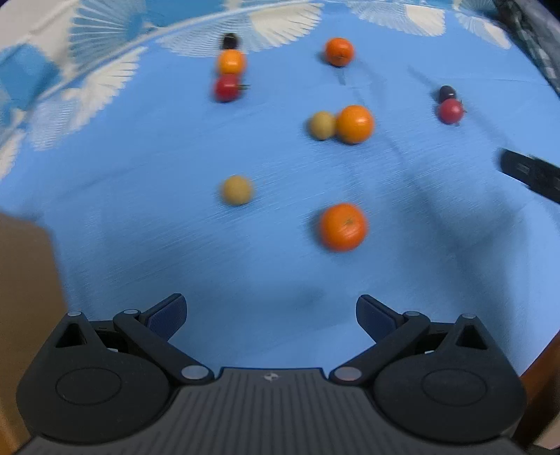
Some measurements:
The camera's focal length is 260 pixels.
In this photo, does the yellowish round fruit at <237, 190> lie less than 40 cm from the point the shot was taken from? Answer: yes
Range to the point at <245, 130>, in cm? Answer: 24.2 cm
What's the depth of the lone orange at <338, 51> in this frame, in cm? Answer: 24.5 cm
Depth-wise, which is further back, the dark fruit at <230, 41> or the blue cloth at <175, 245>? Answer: the dark fruit
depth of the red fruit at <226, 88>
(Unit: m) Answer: 0.239 m
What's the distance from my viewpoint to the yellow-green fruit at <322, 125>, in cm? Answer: 22.5 cm
